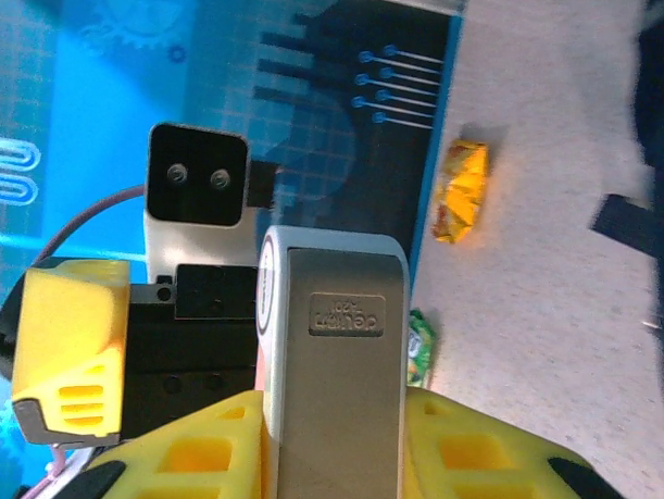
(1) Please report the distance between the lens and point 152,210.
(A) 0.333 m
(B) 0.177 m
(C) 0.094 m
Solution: B
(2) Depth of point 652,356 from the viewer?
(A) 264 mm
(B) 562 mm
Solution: A
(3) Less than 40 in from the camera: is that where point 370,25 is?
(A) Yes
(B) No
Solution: A
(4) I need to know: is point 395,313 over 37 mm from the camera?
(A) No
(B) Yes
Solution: B
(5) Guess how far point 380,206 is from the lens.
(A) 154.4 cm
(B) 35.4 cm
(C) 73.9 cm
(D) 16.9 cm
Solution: C
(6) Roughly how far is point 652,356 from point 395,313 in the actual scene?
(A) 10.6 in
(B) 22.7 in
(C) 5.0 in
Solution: A
